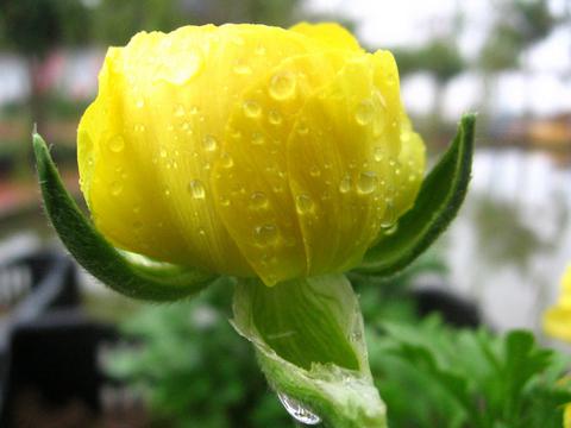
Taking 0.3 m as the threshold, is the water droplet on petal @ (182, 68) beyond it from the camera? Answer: no
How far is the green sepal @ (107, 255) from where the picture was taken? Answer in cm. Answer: Looks like 14.2 cm.
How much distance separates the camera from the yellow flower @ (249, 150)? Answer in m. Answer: 0.135 m or so.
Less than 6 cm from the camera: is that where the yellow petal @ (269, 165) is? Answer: no
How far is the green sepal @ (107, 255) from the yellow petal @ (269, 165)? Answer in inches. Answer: Just about 1.0 in.
